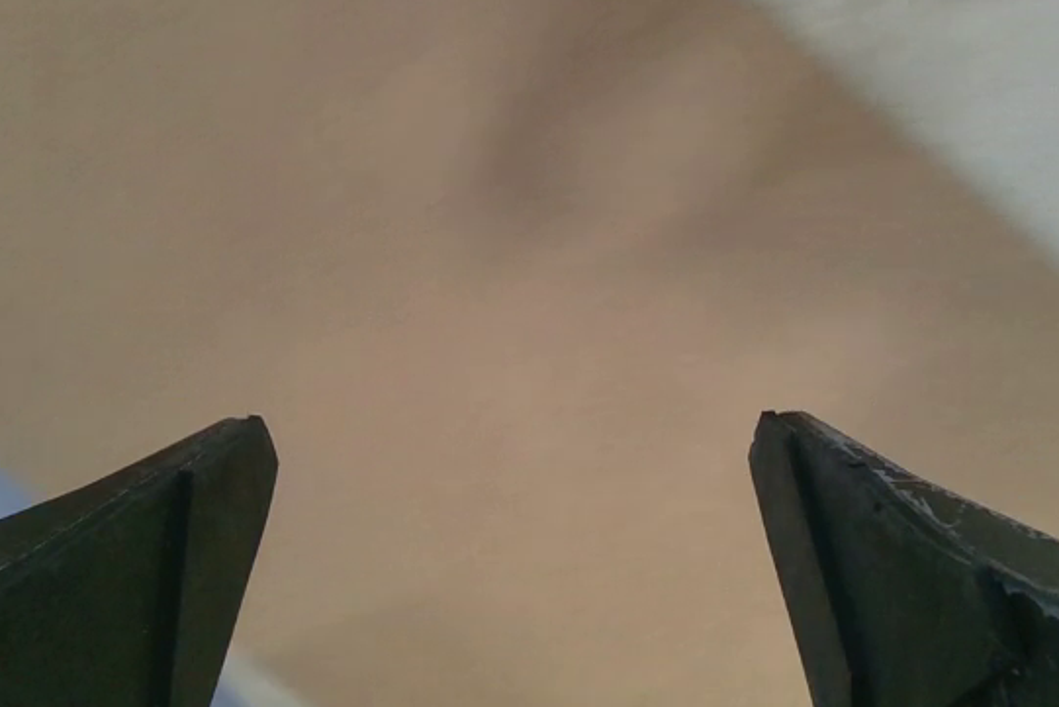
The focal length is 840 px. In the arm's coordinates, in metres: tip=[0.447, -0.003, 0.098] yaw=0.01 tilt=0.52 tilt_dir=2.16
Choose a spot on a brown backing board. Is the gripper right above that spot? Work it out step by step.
Brown backing board: pixel (320, 138)
Where the gripper would land: (618, 273)
Error right in the picture ~ -0.081 m
Error up in the picture ~ 0.030 m
Picture right, in the arm's axes = (cos(yaw), sin(yaw)) = (cos(0.01), sin(0.01)) = (1.000, 0.010)
Picture up, in the arm's axes = (-sin(yaw), cos(yaw)) = (-0.010, 1.000)
Move = error right * picture right + error up * picture up = -0.081 * (1.000, 0.010) + 0.030 * (-0.010, 1.000) = (-0.081, 0.029) m
Target = tip + move = (0.447, -0.003) + (-0.081, 0.029) = (0.366, 0.026) m
Length of the move = sqrt((-0.081)**2 + 0.029**2) = 0.086 m
Lined up (within 0.02 m)? 0.086 >= 0.02, so no
